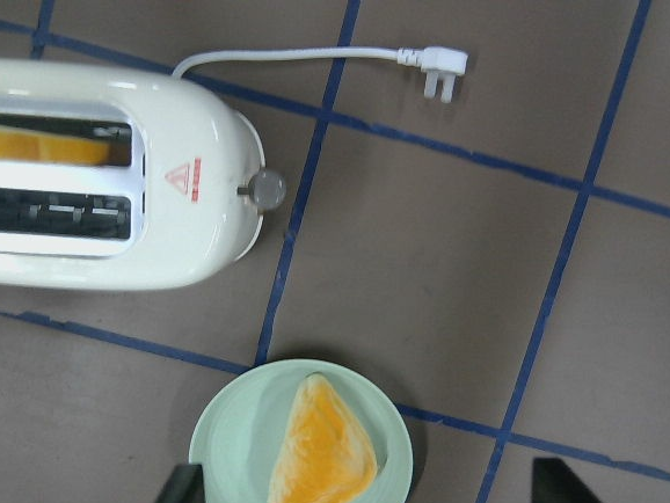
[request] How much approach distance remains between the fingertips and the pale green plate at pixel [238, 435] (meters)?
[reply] About 0.308 m.
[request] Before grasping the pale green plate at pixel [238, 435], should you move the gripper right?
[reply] No.
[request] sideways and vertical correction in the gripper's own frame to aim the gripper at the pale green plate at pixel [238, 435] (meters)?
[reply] Left 0.092 m, then down 0.114 m.
